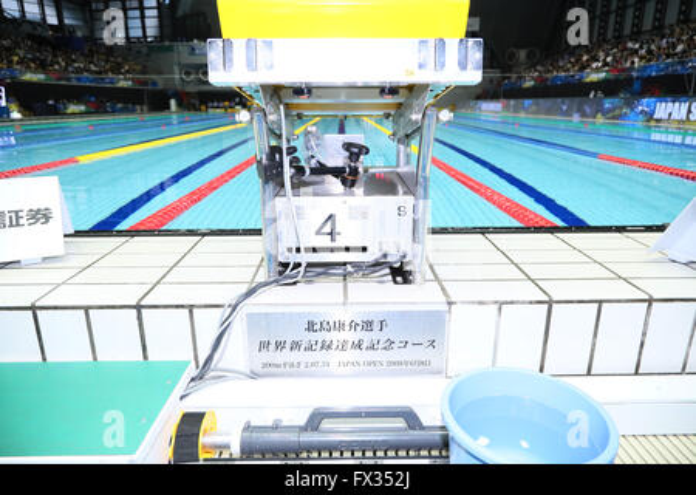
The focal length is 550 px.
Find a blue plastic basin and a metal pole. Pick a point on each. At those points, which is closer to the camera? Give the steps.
Blue plastic basin: at (525, 421), depth ≈ 104.6 cm
Metal pole: at (423, 192), depth ≈ 120.4 cm
Depths: 104.6 < 120.4
Closer: blue plastic basin
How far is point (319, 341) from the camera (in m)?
1.20
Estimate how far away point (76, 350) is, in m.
1.23
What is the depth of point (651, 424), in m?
1.21
